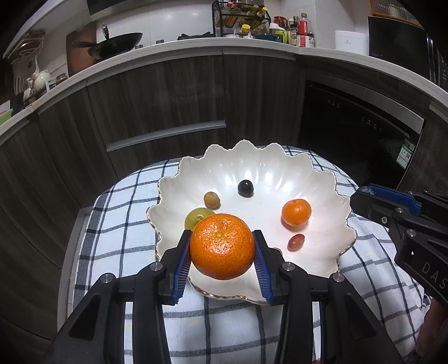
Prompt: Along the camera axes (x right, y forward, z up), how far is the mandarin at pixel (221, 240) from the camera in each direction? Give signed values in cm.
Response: (0.0, 9.7, -2.9)

